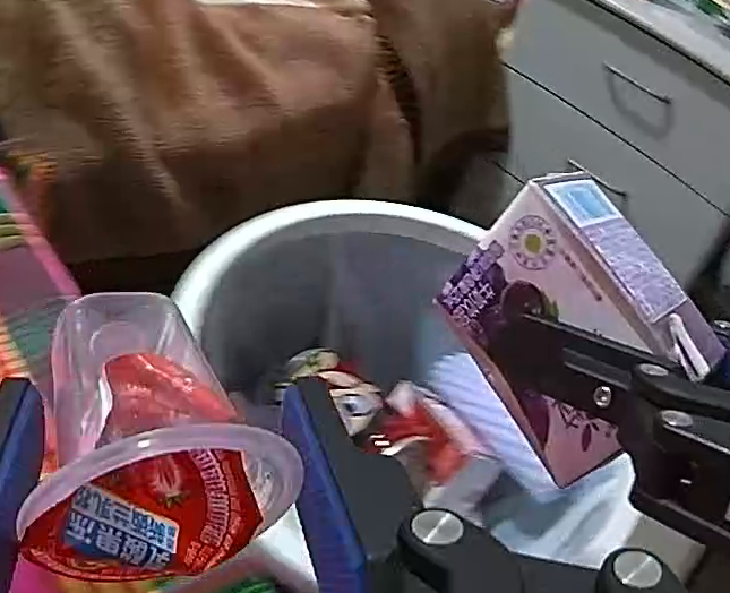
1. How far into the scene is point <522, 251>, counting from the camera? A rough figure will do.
Around 18 cm.
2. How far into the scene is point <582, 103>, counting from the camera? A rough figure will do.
Around 85 cm.
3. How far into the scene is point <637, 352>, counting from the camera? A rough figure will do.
Around 16 cm.
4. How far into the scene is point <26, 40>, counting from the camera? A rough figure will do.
Around 54 cm.
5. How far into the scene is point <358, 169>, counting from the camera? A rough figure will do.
Around 82 cm.
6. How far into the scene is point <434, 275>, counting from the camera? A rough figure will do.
Around 42 cm.
